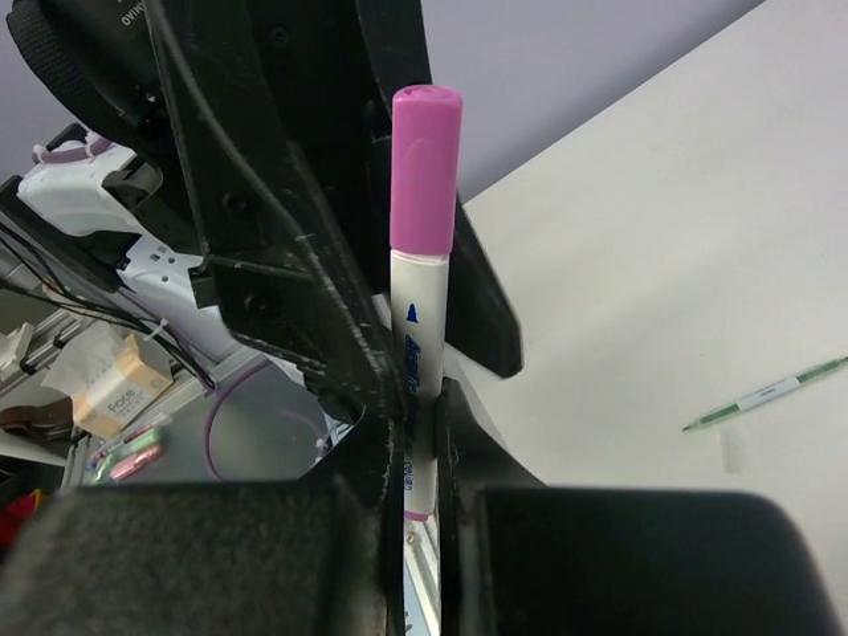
Is the thin green pen still farther away than 300 mm along the line the tool tip is pointing?
No.

Give the horizontal offset in the image from the fingertips to the thin green pen. (in millimeters)
Best guess: 290 mm right.

What's the fingertip-to-target distance if the target is the purple cap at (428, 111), in millimeters?
82 mm, roughly.

